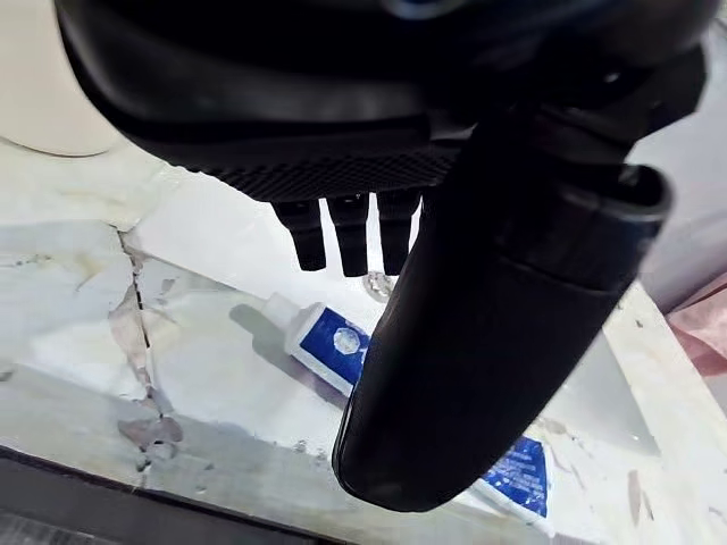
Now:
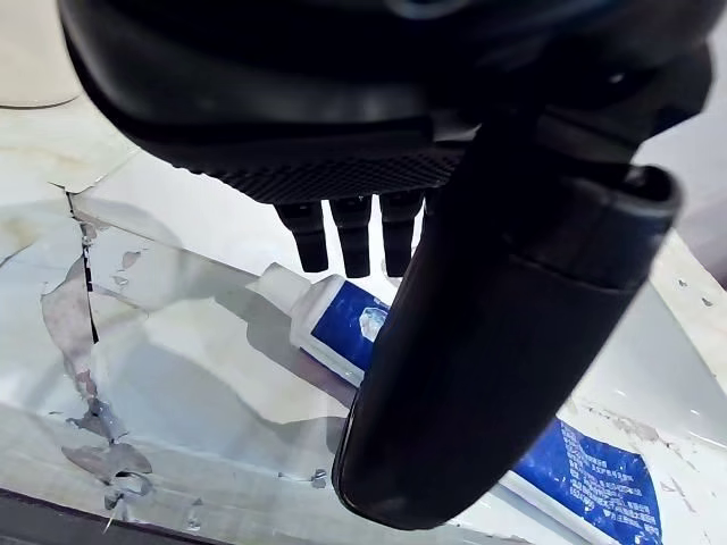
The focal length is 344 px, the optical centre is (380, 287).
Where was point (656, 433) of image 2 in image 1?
[564, 428]
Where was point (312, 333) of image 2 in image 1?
[301, 344]
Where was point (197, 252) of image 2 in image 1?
[217, 280]
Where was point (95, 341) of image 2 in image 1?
[148, 346]
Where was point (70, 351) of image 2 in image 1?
[131, 353]
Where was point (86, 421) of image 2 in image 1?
[145, 401]
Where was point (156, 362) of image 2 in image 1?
[190, 362]
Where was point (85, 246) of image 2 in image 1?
[135, 275]
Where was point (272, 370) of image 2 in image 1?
[270, 371]
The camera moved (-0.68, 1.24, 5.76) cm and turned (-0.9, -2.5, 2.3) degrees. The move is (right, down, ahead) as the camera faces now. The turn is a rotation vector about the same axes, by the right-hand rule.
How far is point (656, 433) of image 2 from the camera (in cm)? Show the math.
In image 1: (564, 428)
Lens distortion: small
Without the rotation = (564, 428) rotated by (0.9, 2.5, -2.3) degrees = (588, 417)
Disparity in x = 588 − 656 = -68 px
Pixels from centre = 588 − 380 = 208 px
Depth = (focal length × move right − pixels from centre × move ahead) / disparity = (344 × (-0.68) − 208 × 5.76) / (-68) = (-233.92 − 1198.08) / (-68) = -1432 / (-68) = 21.1 cm
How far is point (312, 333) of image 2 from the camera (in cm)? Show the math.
In image 1: (301, 344)
Lens distortion: small
Without the rotation = (301, 344) rotated by (0.9, 2.5, -2.3) degrees = (319, 341)
Disparity in y = 341 − 333 = 8 px, too small to triangulate
Estimated depth ≈ 14.3 cm
